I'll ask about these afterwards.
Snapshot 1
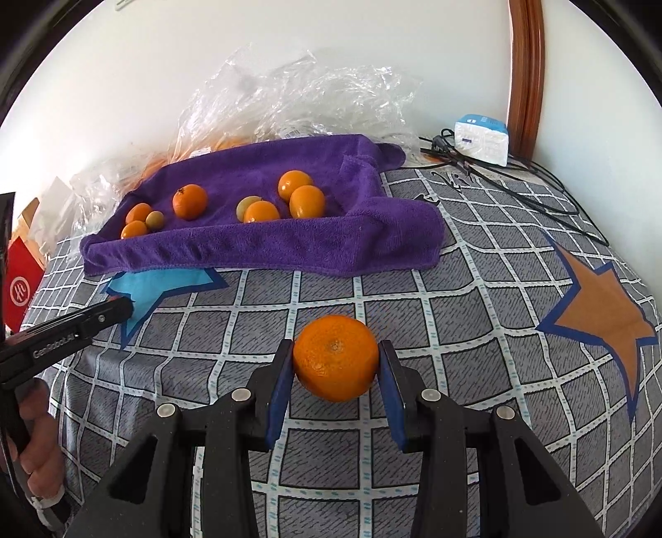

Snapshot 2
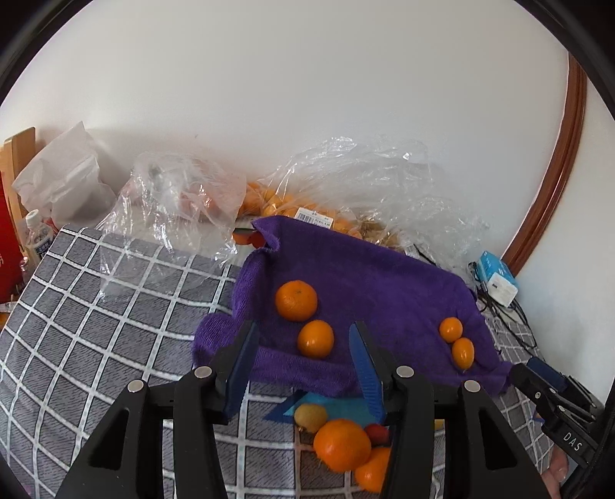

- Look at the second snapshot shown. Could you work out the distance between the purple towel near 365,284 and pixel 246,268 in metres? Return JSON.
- {"result_m": 0.164}
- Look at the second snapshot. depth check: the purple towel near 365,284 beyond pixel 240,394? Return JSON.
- {"result": true}
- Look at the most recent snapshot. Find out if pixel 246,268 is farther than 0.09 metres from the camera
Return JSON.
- {"result": true}
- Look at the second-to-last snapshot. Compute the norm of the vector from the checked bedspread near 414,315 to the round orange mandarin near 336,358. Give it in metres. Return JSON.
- {"result_m": 0.071}
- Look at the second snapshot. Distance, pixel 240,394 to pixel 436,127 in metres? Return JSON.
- {"result_m": 0.506}
